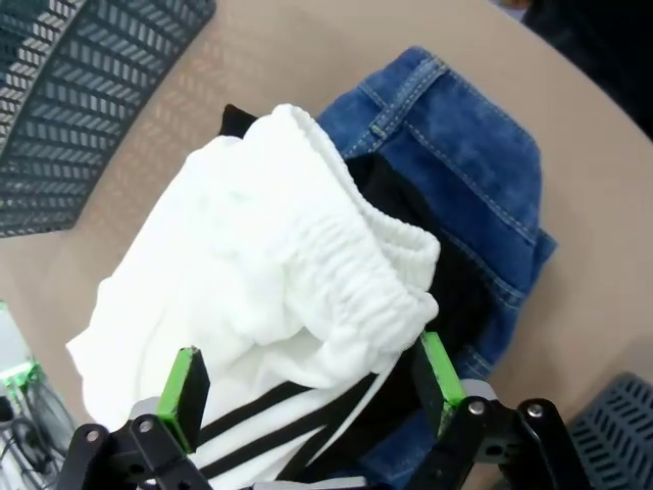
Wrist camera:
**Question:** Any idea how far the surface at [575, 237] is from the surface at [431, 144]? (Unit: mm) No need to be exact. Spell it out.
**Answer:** one hundred twenty-eight millimetres

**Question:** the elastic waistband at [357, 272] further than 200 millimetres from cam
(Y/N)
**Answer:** N

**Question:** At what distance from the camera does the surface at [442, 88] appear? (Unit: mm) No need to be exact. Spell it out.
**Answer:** one hundred seventy-nine millimetres

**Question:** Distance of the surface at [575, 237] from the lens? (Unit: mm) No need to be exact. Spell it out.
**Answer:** two hundred seventeen millimetres

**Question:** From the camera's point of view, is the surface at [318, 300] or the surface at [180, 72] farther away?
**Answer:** the surface at [180, 72]

